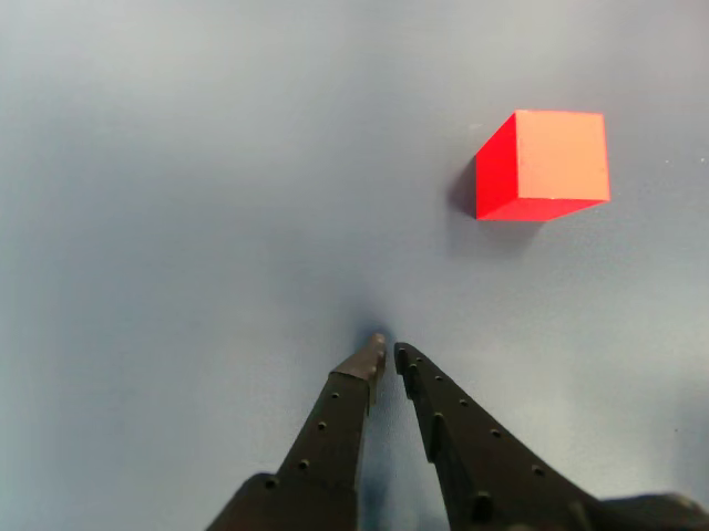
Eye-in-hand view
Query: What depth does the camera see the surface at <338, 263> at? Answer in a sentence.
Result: The depth of the surface at <338, 263> is 150 millimetres.
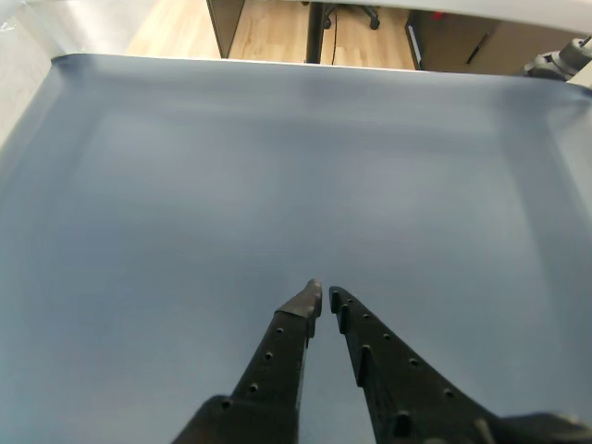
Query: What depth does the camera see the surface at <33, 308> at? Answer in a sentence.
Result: The depth of the surface at <33, 308> is 214 millimetres.
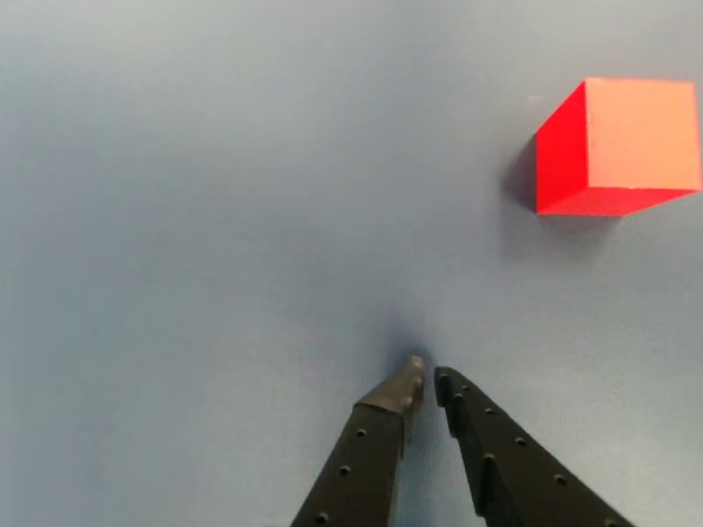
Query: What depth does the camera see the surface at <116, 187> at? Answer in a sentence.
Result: The depth of the surface at <116, 187> is 165 millimetres.
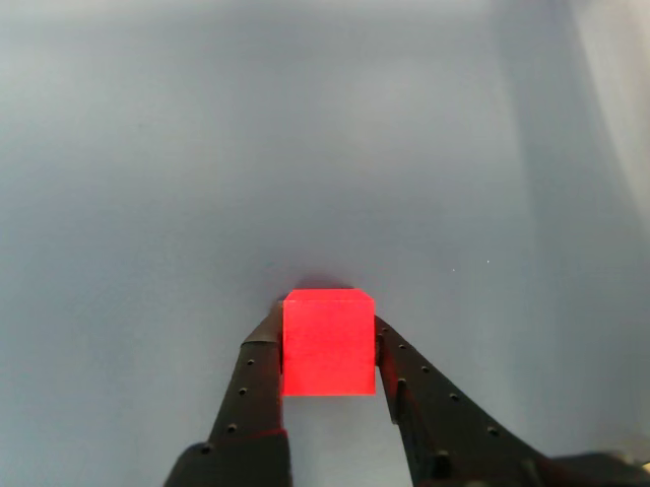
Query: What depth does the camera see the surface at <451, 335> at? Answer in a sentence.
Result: The depth of the surface at <451, 335> is 156 millimetres.
